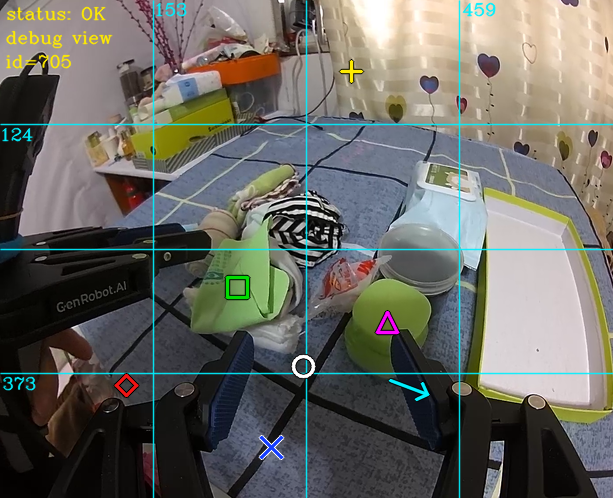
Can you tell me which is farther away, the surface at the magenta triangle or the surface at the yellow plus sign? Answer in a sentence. The surface at the yellow plus sign is more distant.
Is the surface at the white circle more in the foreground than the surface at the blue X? No
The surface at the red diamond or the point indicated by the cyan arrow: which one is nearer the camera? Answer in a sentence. It looks like the point indicated by the cyan arrow is nearer.
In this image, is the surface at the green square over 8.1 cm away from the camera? Yes
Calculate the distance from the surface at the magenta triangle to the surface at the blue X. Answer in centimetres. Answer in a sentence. I'd say 11.9 cm.
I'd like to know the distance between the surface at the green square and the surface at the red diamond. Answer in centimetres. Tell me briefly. approx 15.2 cm
